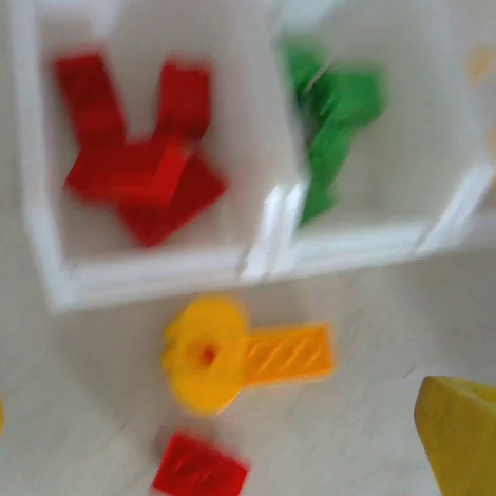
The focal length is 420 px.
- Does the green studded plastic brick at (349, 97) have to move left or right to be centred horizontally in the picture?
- Left.
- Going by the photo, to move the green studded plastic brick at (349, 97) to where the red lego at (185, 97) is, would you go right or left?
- Left.
